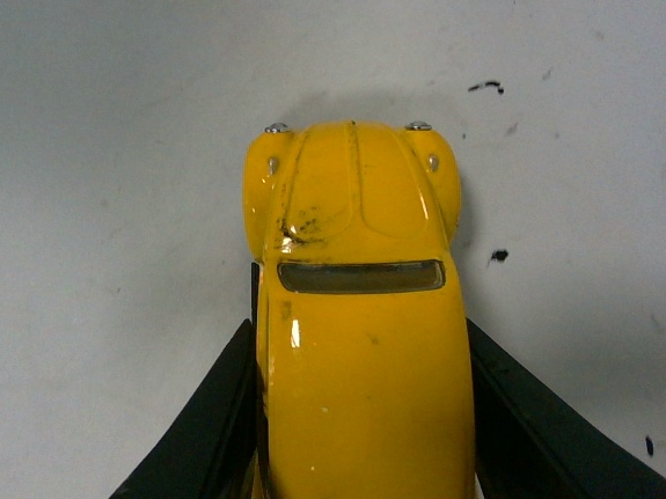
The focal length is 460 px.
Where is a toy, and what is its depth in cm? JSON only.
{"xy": [353, 203], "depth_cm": 9.0}
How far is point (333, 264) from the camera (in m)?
0.086
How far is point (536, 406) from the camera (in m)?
0.070
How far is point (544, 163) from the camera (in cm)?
12.1
